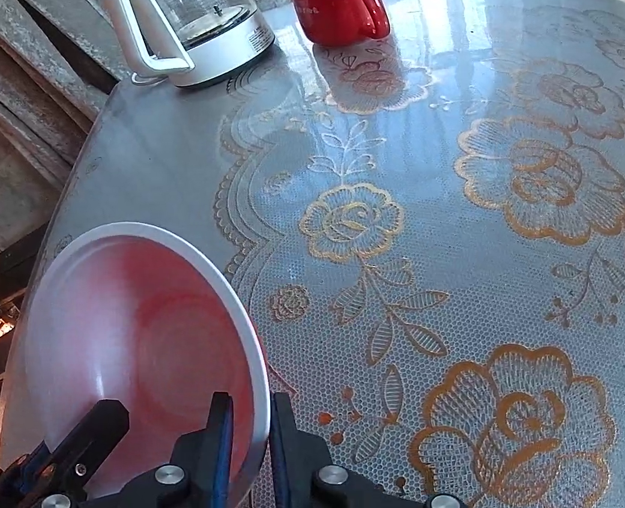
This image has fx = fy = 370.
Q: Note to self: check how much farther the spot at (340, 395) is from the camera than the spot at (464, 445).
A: 2.6 cm
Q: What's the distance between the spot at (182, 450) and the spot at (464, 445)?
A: 10.7 cm
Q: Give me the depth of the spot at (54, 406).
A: 12.2 cm
